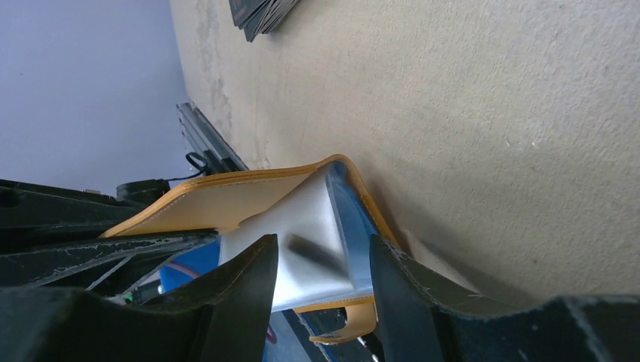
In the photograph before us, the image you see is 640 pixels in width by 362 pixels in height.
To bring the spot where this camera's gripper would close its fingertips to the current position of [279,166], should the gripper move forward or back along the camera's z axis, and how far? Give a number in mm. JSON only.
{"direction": "forward", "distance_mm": 133}

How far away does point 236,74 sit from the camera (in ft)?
1.03

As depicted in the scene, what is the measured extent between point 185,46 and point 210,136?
0.14 meters

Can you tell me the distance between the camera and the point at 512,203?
0.11 meters

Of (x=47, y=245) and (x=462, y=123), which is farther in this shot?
(x=47, y=245)

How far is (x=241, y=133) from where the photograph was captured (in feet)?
1.15

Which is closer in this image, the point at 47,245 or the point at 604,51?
the point at 604,51

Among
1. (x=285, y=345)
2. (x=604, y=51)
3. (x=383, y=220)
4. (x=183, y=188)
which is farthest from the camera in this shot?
(x=285, y=345)

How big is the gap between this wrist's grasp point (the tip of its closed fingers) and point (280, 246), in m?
0.02

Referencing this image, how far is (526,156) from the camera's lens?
0.10 meters

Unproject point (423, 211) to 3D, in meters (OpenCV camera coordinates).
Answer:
(0.044, 0.012, 0.146)

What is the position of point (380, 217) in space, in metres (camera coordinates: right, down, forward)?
(0.026, 0.015, 0.157)

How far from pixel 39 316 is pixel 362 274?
0.12 metres

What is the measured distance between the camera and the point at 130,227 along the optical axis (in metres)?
0.13

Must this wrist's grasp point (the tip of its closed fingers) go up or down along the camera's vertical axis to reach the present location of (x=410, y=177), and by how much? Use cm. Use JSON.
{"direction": "up", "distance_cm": 3.0}

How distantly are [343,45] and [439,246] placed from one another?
0.11 m

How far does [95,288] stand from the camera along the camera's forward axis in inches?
6.74

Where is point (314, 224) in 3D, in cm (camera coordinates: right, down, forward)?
(-0.5, 1.7, 14.5)

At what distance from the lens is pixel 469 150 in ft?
0.38

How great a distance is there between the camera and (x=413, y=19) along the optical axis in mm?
122

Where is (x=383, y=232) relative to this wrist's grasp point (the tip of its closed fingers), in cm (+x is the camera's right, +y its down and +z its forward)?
(2.8, -0.4, 0.5)

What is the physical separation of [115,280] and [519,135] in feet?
0.67

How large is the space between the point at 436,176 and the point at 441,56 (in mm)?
46

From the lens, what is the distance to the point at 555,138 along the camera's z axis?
0.09m

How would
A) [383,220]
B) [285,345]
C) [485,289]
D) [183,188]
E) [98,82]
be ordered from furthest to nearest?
[98,82] > [285,345] > [383,220] > [485,289] > [183,188]

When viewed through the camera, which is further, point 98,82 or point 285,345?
point 98,82

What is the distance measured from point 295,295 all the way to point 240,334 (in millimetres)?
76
